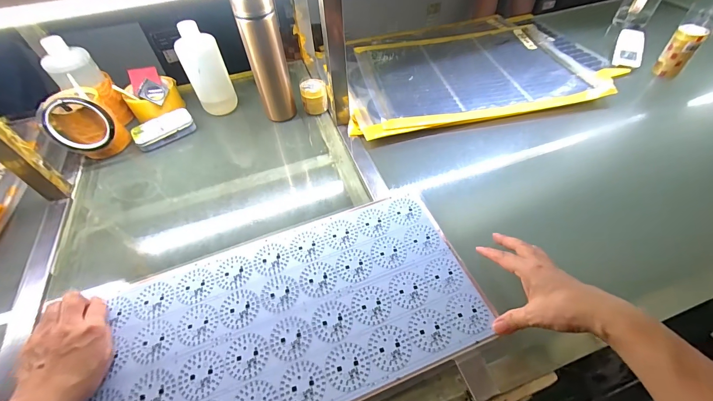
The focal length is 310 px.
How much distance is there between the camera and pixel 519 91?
670 millimetres

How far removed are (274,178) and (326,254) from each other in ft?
0.61

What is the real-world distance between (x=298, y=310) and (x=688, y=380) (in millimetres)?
360

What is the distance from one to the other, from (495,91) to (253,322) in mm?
644

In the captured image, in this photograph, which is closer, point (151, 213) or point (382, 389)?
point (382, 389)

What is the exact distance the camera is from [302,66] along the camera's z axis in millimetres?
793

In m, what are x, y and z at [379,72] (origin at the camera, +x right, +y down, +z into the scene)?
(0.054, -0.306, 0.753)

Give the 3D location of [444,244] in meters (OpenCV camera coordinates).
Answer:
(0.124, 0.062, 0.445)

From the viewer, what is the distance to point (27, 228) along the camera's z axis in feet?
1.73

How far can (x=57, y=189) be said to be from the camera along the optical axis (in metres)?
0.52

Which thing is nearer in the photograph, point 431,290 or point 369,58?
point 431,290

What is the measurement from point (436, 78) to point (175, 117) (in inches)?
22.10

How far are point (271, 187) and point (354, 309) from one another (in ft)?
0.85

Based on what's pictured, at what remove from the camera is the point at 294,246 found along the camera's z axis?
1.492ft

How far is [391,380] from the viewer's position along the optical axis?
1.123 feet

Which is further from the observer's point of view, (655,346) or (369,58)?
(369,58)

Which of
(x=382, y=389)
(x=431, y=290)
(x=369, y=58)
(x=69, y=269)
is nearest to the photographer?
(x=382, y=389)

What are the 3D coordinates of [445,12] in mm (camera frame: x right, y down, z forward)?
(544, -1145, 1921)

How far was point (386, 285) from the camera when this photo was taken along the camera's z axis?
0.41m

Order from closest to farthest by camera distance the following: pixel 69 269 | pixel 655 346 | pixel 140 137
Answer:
1. pixel 655 346
2. pixel 69 269
3. pixel 140 137

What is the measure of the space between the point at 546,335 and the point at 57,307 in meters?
0.57

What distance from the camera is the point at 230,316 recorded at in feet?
1.30

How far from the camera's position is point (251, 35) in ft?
1.69
